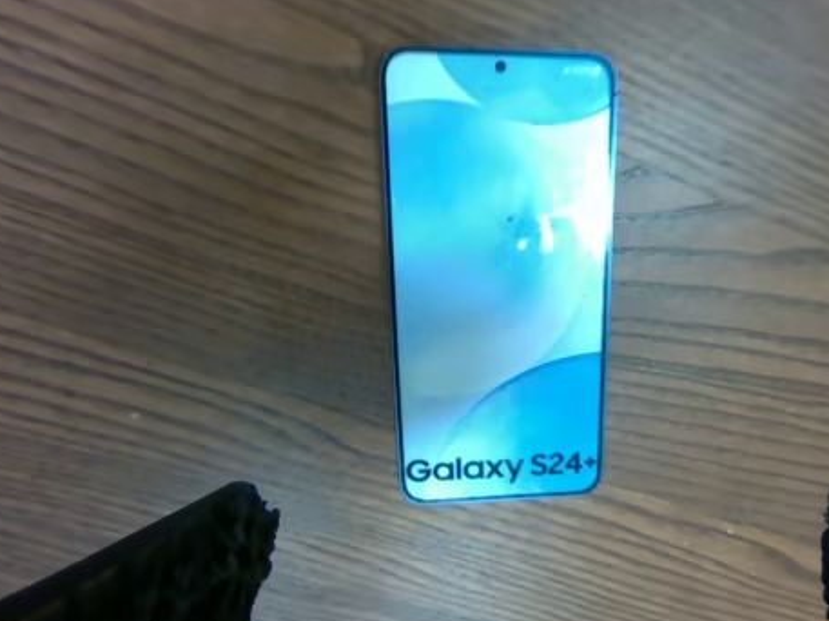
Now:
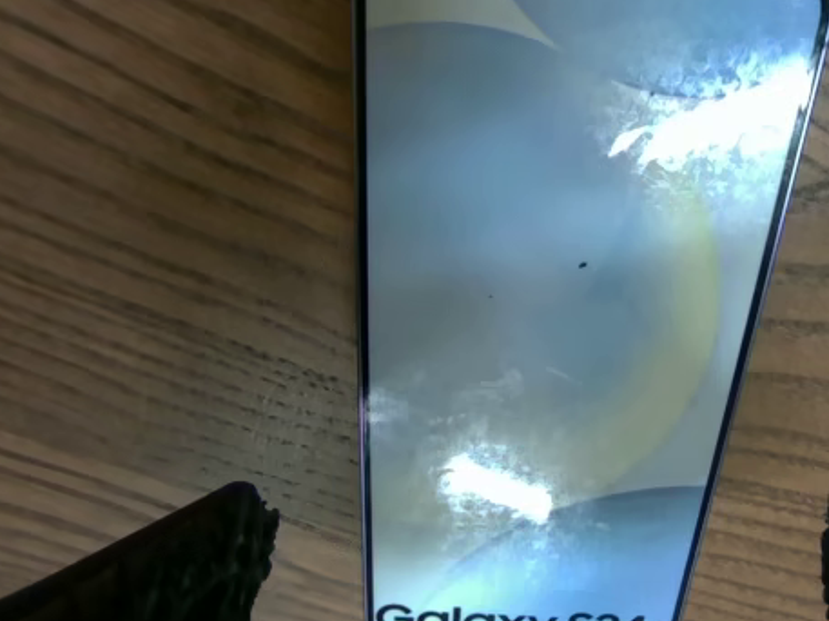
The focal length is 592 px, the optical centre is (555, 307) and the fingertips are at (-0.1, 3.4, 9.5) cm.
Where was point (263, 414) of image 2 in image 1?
[328, 337]
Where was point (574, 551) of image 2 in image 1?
[527, 407]
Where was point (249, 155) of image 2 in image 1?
[319, 177]
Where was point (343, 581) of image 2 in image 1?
[381, 456]
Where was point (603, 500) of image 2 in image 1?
[540, 368]
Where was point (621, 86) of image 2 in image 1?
[516, 123]
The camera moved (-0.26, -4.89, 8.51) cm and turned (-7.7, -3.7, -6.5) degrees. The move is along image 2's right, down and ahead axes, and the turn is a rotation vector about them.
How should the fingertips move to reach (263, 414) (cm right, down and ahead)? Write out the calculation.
Same point in image 1: (328, 337)
Lens distortion: small
Without the rotation = (328, 337) rotated by (7.7, 3.7, 6.5) degrees = (372, 234)
Shift in y = 234 - 414 = -180 px
Pixels from centre = 234 - 307 = -73 px
Depth = (focal length · move down - pixels from centre · move ahead) / shift = (592 · (-4.89) - (-73) · 8.51) / (-180) = (-2894.88 - (-621.23)) / (-180) = -2273.65 / (-180) = 12.6 cm
Right of the camera = (x - centre x) · depth / focal length = (263 - 555) · 12.6 / 592 = -6.2 cm
Down from the camera = (y - centre y) · depth / focal length = (414 - 307) · 12.6 / 592 = 2.3 cm
Offset = (right, down, depth) - fingertips = (-6.2, 2.3, 12.6) - (-0.1, 3.4, 9.5) = (-6.1, -1.1, 3.1) cm
Between the fingers? no
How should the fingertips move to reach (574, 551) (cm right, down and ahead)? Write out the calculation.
Same point in image 1: (527, 407)
Lens distortion: small
Without the rotation = (527, 407) rotated by (7.7, 3.7, 6.5) degrees = (559, 325)
Shift in y = 325 - 551 = -226 px
Pixels from centre = 325 - 307 = 18 px
Depth = (focal length · move down - pixels from centre · move ahead) / shift = (592 · (-4.89) - 18 · 8.51) / (-226) = (-2894.88 - 153.18) / (-226) = -3048.06 / (-226) = 13.5 cm
Right of the camera = (x - centre x) · depth / focal length = (574 - 555) · 13.5 / 592 = 0.4 cm
Down from the camera = (y - centre y) · depth / focal length = (551 - 307) · 13.5 / 592 = 5.6 cm
Offset = (right, down, depth) - fingertips = (0.4, 5.6, 13.5) - (-0.1, 3.4, 9.5) = (0.5, 2.2, 4.0) cm
Between the fingers? no
